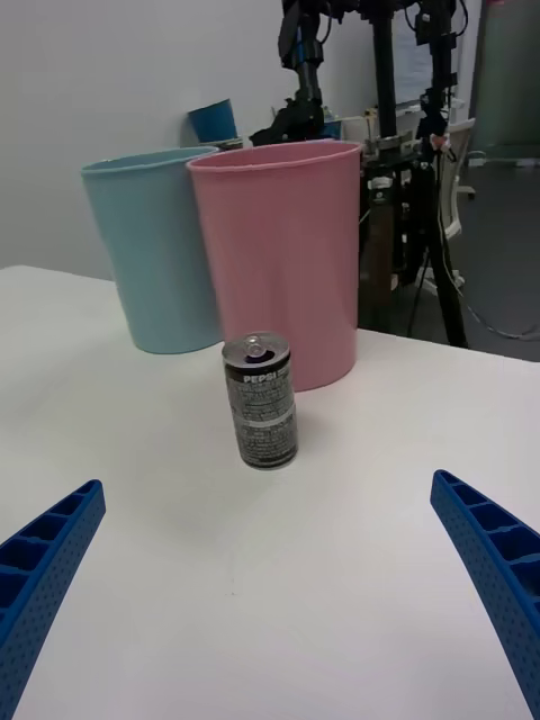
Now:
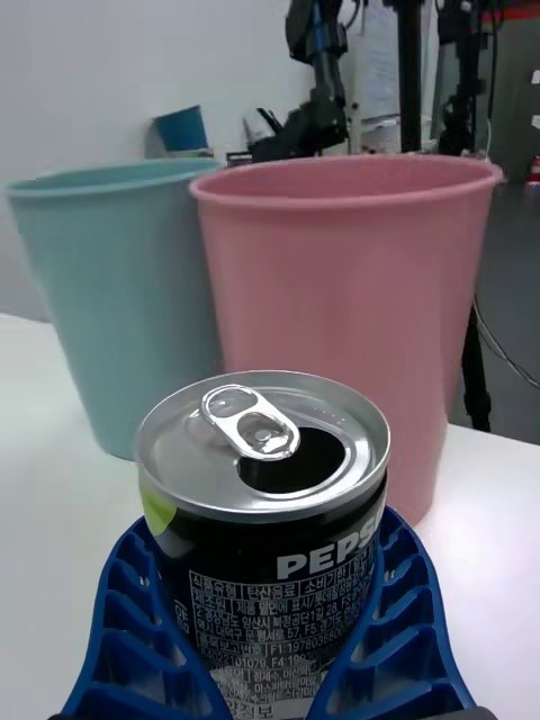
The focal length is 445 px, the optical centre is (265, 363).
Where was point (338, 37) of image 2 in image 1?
[314, 51]
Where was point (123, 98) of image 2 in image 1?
[160, 94]
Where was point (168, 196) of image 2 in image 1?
[178, 172]
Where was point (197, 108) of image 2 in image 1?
[227, 101]
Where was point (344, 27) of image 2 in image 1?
[320, 43]
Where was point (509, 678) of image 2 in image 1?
[364, 444]
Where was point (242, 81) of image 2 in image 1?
[270, 73]
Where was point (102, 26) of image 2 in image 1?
[142, 31]
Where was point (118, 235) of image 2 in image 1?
[148, 197]
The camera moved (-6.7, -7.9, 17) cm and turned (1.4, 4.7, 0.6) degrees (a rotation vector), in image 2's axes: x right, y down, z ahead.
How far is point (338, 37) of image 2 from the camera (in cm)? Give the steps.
Same point in image 1: (314, 51)
Lens distortion: too large to triangulate
Depth by eye ≈ 50.2 cm
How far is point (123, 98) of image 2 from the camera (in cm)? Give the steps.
Same point in image 1: (160, 94)
Lens distortion: small
Corrected for the turn = (160, 94) rotated by (-1.4, -4.7, -0.6) degrees = (120, 104)
Shift in y = 104 - 98 = 6 px, too small to triangulate
Depth by eye ≈ 163.4 cm
